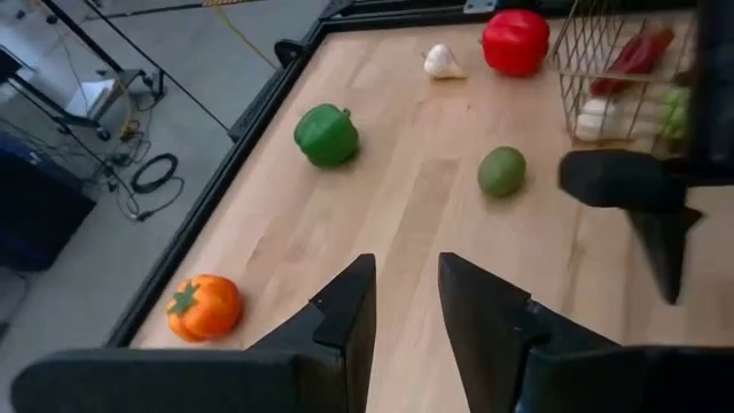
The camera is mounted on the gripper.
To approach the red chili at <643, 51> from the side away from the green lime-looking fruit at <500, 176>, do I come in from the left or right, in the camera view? right
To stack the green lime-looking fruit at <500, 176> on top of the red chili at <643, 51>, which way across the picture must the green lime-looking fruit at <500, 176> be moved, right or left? right
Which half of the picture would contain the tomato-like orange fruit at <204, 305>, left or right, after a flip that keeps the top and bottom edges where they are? right
